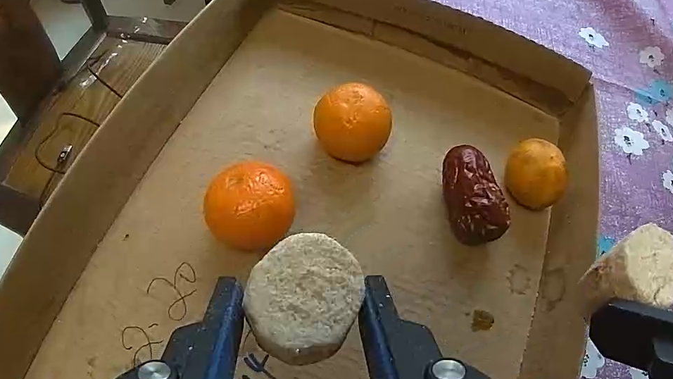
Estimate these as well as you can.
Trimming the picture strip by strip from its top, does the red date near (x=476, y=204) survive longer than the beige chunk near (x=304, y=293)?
No.
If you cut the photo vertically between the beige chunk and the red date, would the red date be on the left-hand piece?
No.
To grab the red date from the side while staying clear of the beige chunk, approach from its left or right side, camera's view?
Right.
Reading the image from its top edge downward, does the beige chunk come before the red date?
No.
